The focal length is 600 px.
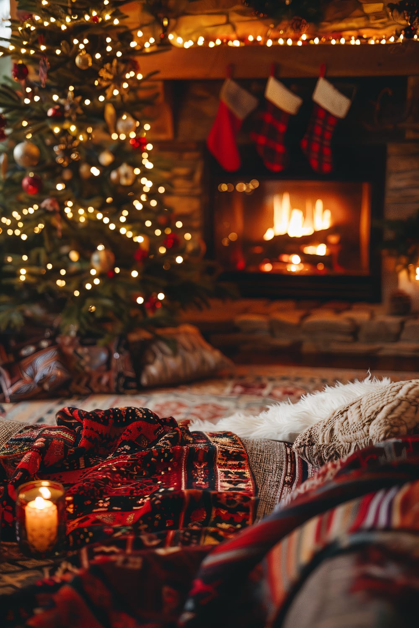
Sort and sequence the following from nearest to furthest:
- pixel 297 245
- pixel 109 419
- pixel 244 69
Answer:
pixel 109 419, pixel 244 69, pixel 297 245

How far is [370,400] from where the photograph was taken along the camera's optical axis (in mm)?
1298

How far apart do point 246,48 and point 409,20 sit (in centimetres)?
81

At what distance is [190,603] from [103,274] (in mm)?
2205

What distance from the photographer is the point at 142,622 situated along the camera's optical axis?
0.82 m

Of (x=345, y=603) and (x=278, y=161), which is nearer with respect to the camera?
(x=345, y=603)

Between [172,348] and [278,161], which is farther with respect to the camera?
[278,161]

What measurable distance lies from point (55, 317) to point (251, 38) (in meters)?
1.78

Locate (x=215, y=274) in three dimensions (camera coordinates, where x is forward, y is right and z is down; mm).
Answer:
(3793, 36, -253)

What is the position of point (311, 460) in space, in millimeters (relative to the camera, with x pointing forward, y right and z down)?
(1389, 236, 338)

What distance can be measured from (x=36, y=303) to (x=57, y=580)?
2227 millimetres

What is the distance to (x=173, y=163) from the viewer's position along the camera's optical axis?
10.7ft

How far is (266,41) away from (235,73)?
9.0 inches

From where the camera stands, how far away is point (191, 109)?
361 centimetres

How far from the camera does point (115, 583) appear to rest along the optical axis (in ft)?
2.80

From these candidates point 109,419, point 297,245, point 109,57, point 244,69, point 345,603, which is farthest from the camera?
point 297,245

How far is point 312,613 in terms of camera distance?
2.09 ft

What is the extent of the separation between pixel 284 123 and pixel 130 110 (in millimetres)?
1008

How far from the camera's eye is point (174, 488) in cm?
130

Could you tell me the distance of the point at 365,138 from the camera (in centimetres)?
352

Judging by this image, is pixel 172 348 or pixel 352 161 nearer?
pixel 172 348

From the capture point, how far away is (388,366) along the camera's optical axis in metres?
3.34

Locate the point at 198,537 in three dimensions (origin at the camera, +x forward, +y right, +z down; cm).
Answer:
(105, -2, 39)
